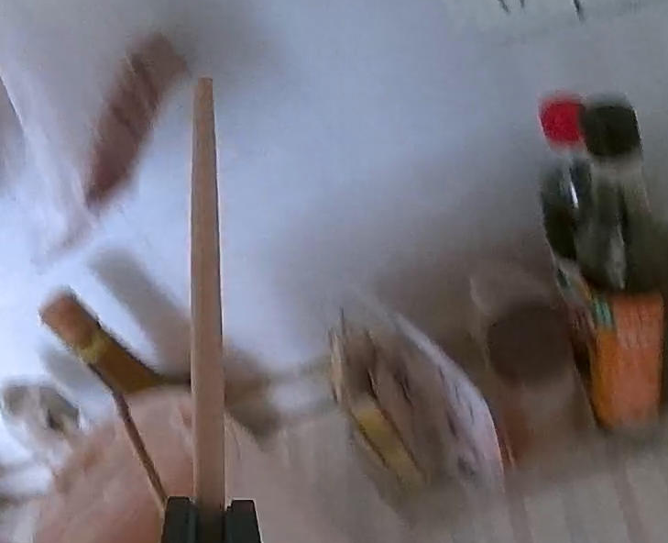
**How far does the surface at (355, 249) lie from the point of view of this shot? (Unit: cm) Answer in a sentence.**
Seen from the camera, the surface at (355, 249) lies at a depth of 43.5 centimeters.

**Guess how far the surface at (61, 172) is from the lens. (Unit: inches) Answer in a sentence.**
The distance between the lens and the surface at (61, 172) is 9.9 inches.

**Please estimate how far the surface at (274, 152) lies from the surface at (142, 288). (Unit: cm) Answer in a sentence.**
The direct distance between the surface at (274, 152) and the surface at (142, 288) works out to 16.1 centimeters.

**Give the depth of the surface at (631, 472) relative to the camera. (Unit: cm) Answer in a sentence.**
The distance from the camera to the surface at (631, 472) is 36.5 centimeters.

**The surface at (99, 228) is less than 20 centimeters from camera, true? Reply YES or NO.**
NO.

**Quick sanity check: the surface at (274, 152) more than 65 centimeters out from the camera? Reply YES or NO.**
NO.

